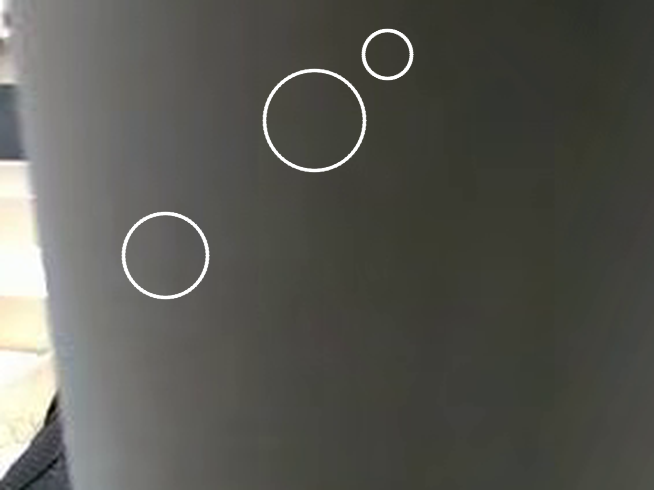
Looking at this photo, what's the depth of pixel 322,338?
52 mm
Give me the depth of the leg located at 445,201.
48 mm
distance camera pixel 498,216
48 mm
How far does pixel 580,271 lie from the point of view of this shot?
49 mm
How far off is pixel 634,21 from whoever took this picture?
45 mm
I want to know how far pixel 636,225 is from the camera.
48 mm
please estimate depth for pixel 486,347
51 mm
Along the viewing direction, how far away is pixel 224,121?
48 mm
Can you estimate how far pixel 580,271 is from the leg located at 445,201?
8 mm
